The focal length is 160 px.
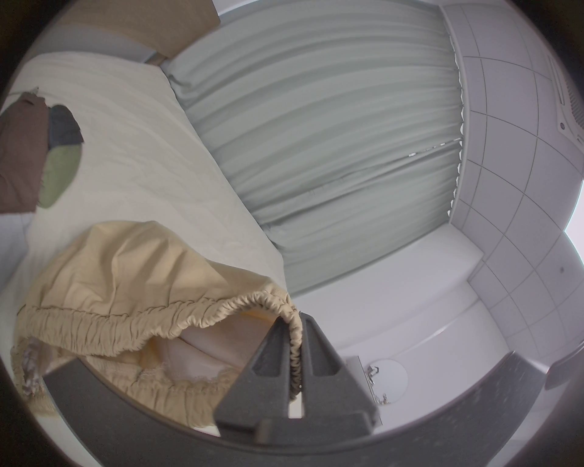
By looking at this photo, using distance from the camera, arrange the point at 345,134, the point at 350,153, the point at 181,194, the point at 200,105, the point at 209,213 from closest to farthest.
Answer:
the point at 181,194
the point at 209,213
the point at 200,105
the point at 345,134
the point at 350,153

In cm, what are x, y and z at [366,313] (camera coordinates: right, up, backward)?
(94.9, -101.3, -176.8)

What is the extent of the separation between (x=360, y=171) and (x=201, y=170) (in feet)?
3.934

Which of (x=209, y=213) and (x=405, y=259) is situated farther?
(x=405, y=259)

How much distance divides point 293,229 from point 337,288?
1130mm

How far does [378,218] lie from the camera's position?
1574 mm

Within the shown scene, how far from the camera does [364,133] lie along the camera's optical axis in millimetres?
1045

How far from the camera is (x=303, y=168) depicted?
3.868 ft

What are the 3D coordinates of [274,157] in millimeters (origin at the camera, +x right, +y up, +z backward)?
(-126, 566, -1092)

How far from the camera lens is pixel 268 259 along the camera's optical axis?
1253 millimetres

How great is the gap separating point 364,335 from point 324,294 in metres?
0.753

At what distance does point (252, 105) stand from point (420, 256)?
8.455 feet

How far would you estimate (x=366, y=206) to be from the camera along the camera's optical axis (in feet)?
4.772

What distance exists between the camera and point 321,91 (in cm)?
83.1

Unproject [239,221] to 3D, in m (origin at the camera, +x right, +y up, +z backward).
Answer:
(-0.350, 0.081, -1.023)

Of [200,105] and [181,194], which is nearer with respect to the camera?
[181,194]

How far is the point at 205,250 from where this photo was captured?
571 mm

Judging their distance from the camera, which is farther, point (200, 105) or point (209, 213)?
point (200, 105)

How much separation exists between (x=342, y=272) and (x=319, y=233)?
2.593 ft

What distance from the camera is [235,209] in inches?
41.13

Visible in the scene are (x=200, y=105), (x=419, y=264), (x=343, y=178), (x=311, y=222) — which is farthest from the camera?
(x=419, y=264)

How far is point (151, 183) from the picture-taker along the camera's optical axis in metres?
0.401

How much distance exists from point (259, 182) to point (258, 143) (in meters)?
0.304
